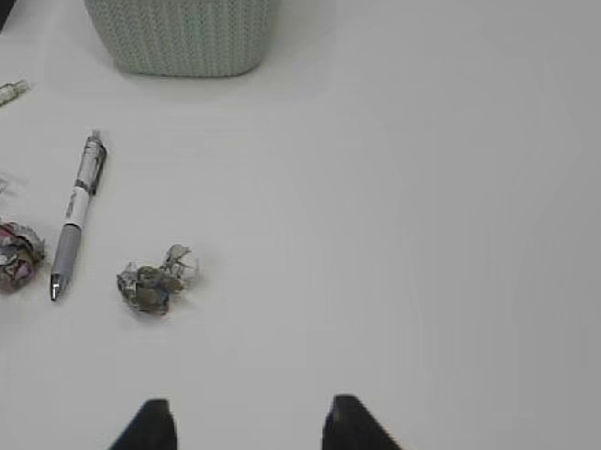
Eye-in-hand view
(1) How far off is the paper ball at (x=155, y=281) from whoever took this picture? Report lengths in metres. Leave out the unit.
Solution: 0.390
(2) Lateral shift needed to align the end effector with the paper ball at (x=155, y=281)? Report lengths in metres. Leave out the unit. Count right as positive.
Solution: -0.047
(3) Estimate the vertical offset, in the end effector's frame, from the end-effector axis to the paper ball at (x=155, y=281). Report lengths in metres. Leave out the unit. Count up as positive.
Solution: -0.091
